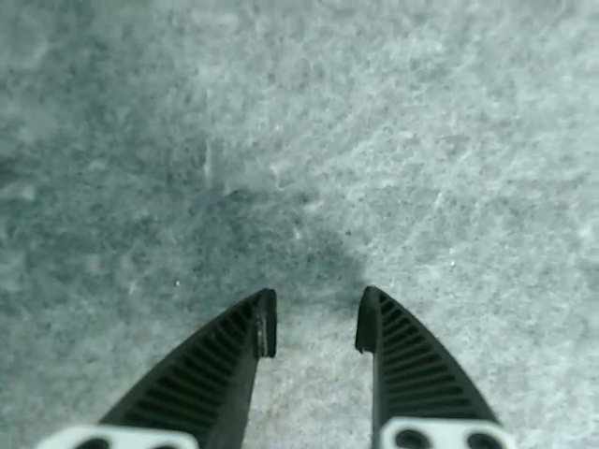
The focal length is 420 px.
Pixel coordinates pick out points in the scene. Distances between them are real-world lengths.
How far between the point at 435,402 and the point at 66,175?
122mm

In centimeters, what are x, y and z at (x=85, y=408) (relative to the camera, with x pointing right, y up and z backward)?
(-7.2, -5.9, -13.6)

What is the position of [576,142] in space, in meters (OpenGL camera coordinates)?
(0.081, 0.025, -0.127)

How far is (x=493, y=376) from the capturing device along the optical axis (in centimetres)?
13.4

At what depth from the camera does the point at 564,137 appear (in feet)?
0.417

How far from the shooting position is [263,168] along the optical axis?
0.427 feet

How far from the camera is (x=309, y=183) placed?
13.0cm

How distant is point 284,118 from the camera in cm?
12.9

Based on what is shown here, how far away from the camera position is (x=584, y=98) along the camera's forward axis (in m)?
0.126

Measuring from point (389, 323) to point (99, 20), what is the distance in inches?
4.84

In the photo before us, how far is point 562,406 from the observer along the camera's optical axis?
13.4cm

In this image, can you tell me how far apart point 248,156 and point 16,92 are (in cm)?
7.5

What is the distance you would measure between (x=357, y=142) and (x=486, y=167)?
4.0 centimetres

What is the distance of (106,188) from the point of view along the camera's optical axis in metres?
0.132

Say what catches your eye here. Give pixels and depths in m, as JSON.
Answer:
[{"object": "carpet", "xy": [421, 141], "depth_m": 0.128}]
